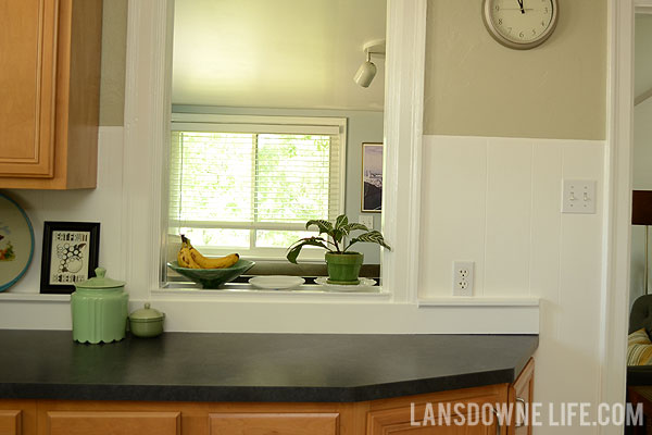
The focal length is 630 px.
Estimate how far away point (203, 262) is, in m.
2.221
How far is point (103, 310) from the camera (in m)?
1.893
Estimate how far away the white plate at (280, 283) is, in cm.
221.9
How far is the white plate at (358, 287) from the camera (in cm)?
217.1
